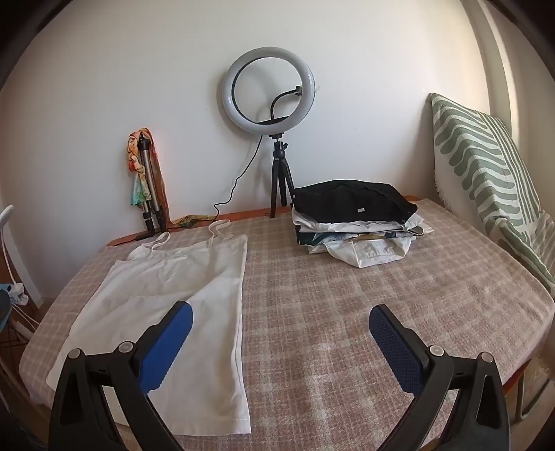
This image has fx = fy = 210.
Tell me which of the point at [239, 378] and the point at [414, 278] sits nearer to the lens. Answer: point at [239, 378]
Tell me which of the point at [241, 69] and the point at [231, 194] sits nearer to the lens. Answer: point at [241, 69]
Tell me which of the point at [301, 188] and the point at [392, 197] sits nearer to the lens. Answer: point at [392, 197]
